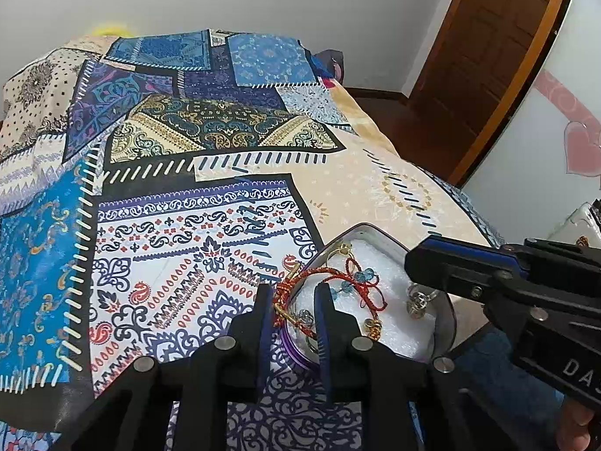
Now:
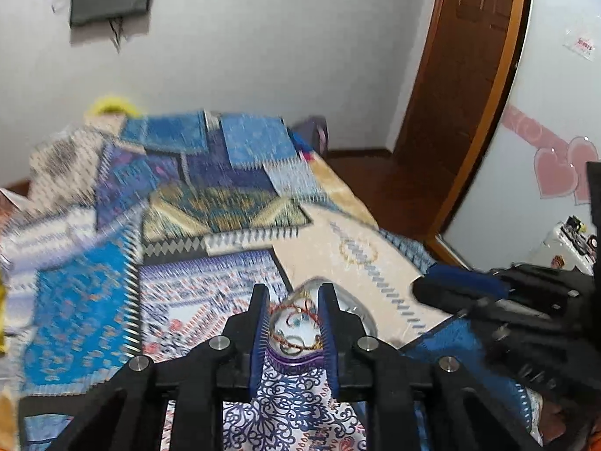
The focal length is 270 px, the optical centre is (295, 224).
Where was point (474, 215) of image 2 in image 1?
[495, 176]
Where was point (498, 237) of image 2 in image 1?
[517, 204]
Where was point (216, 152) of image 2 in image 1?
[220, 69]
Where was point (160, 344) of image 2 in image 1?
[114, 325]
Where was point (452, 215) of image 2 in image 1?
[470, 171]
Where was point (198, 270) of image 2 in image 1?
[180, 206]
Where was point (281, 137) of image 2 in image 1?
[297, 59]
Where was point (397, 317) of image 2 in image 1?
hidden
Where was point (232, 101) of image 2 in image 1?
[241, 29]
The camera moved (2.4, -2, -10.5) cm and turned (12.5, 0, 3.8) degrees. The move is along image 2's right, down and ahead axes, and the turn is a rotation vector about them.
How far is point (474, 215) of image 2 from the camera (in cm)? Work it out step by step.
Match in image 1: (495, 176)
Lens distortion: too large to triangulate
Estimated depth ~ 107.6 cm
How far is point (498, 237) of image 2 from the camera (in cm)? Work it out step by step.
Match in image 1: (517, 204)
Lens distortion: too large to triangulate
Estimated depth ~ 95.7 cm
